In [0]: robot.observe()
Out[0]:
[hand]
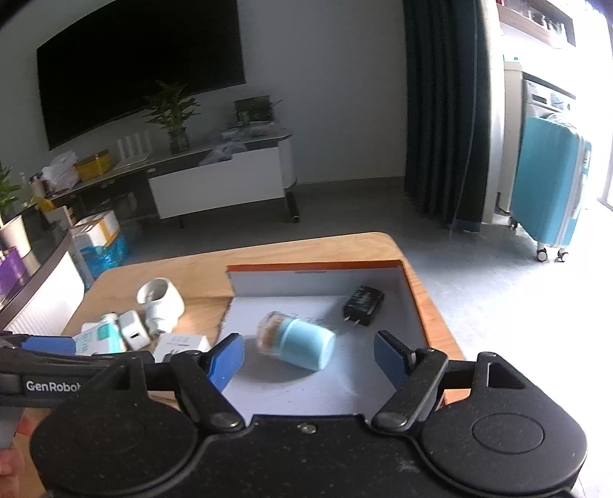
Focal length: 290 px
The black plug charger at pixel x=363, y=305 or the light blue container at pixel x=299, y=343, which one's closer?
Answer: the light blue container
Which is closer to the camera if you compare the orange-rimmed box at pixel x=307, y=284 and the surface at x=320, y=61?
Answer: the orange-rimmed box at pixel x=307, y=284
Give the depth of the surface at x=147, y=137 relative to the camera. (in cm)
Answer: 129.9 cm
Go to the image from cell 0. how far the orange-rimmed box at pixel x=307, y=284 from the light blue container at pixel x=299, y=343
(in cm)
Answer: 11.5 cm
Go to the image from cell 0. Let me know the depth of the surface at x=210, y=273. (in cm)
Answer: 44.1 cm
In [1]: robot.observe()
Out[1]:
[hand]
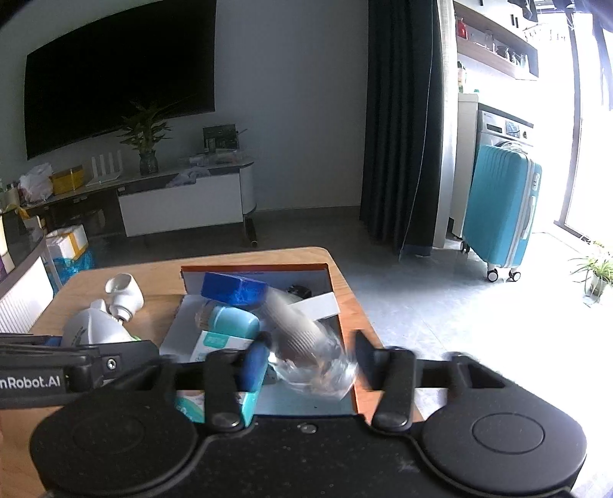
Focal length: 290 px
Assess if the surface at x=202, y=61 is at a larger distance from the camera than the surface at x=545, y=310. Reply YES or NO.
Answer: YES
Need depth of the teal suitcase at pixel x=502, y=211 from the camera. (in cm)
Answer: 102.8 cm
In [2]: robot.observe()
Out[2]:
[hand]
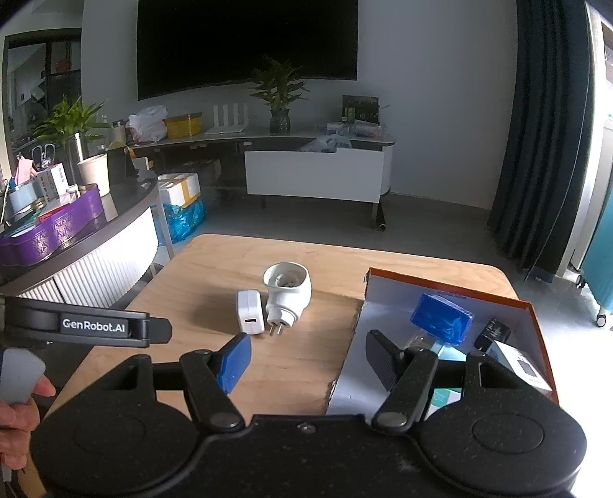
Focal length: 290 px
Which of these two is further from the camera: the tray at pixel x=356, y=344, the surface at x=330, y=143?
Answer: the surface at x=330, y=143
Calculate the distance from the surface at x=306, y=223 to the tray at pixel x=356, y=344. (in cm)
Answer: 115.3 cm
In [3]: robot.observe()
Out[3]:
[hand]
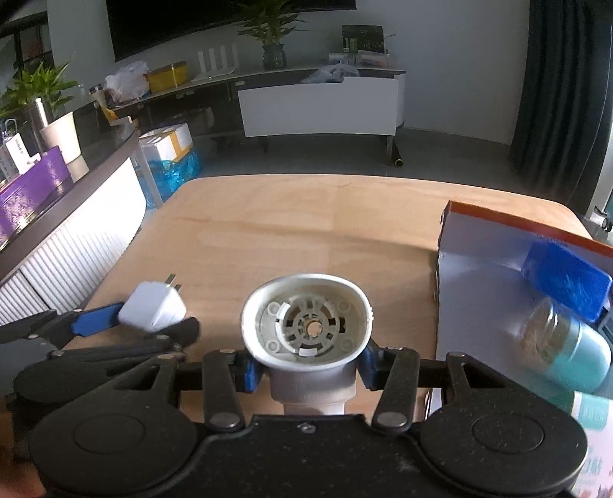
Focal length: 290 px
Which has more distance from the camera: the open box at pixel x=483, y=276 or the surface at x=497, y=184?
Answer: the surface at x=497, y=184
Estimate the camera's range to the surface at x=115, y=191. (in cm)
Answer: 47.0 cm
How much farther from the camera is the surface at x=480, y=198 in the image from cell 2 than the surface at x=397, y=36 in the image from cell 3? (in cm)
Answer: 49.4 cm
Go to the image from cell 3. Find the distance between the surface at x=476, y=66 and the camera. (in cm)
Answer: 96.3 cm
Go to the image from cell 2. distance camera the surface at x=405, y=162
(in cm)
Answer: 146.6 cm
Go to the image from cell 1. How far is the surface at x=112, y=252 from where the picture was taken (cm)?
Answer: 142.0 cm
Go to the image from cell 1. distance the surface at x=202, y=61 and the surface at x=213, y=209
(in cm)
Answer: 87.7 cm
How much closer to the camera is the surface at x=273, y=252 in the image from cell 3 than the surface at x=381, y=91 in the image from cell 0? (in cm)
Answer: 107.3 cm
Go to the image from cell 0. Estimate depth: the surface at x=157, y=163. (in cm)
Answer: 113.9 cm
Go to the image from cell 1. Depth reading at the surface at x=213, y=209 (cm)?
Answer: 122.6 cm
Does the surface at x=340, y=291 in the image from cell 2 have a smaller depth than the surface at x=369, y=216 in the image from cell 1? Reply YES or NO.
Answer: YES
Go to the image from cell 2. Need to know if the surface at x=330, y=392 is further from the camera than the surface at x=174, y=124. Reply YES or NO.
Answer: NO
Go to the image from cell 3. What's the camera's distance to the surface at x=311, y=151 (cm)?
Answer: 129.9 cm
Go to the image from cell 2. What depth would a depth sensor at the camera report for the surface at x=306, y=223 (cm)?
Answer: 141.5 cm
